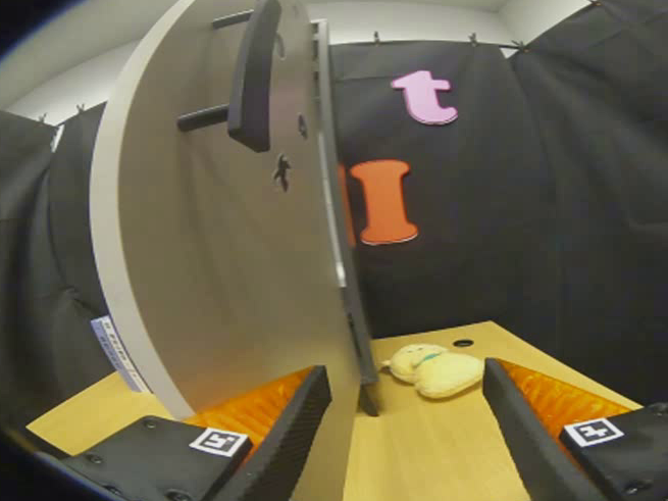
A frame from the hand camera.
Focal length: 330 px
Q1. Say whether the spot at (512, 193) is located less than 2000 mm from the camera that shot this.
A1. yes

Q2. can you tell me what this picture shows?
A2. a gripper with orange fingers is in front of a grey door-like panel with a black handle, with a pale yellow plush toy on a wooden surface and colorful letters on a black curtain behind.

Q3. What is the distance between the camera and the small pale yellow plush toy at (439, 372)? Reply in plain English.
A3. 615 mm from the camera.

Q4. Compare the spot at (471, 9) with the spot at (478, 116): which one is closer to the camera? Reply in plain English.
A4. Pretty sure it's the spot at (478, 116).

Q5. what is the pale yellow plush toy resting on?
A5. the light wooden surface

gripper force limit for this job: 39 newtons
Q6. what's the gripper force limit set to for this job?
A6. the gripper force limit is 39 newtons.

Q7. So which is further, the light wooden counter at (422, 468) or the spot at (596, 251)? Reply in plain English.
A7. the spot at (596, 251)

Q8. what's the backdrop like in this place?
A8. it's a space closed off with black curtains, with white wall showing above them.

